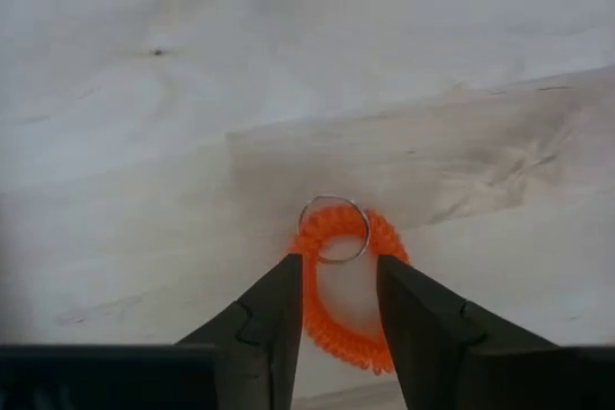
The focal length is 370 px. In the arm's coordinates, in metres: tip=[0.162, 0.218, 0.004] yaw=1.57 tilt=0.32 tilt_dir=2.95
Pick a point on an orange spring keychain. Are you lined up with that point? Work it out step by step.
Orange spring keychain: at (337, 221)
Where the gripper would land: (333, 259)
Error right in the picture ≈ 0.001 m
Error up in the picture ≈ 0.014 m
Picture right, in the arm's axes = (cos(yaw), sin(yaw)) = (cos(1.57), sin(1.57)) = (0.001, 1.000)
Picture up, in the arm's axes = (-sin(yaw), cos(yaw)) = (-1.000, 0.001)
Move = error right * picture right + error up * picture up = 0.001 * (0.001, 1.000) + 0.014 * (-1.000, 0.001) = (-0.014, 0.001) m
Target = tip + move = (0.162, 0.218) + (-0.014, 0.001) = (0.148, 0.219) m
Distance to move = sqrt((-0.014)^2 + 0.001^2) = 0.014 m
Lined up (within 0.02 m)? 0.014 < 0.02, so yes
